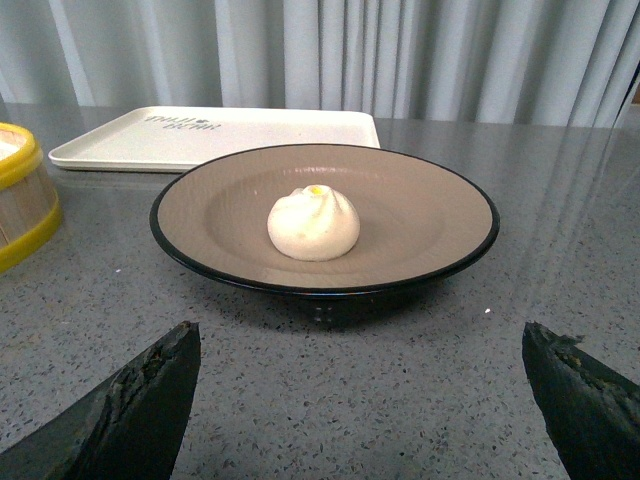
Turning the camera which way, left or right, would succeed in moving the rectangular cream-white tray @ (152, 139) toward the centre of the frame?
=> left
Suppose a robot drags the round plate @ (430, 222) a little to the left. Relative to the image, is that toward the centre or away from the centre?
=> toward the centre
